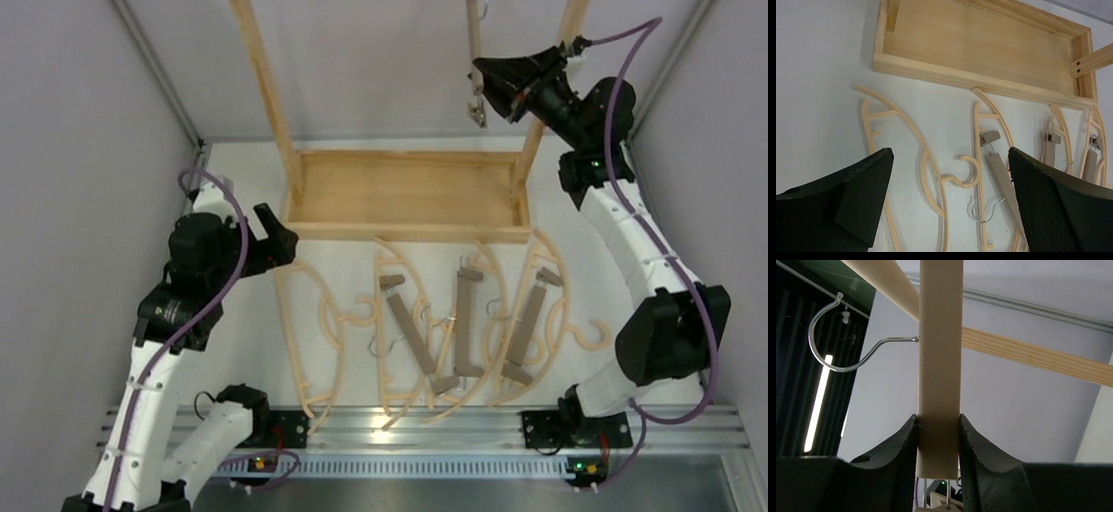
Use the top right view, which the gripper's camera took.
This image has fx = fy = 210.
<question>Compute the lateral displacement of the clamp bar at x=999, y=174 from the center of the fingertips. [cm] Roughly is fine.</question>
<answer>right by 11</answer>
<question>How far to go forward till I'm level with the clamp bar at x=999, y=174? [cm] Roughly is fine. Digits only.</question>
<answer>12</answer>
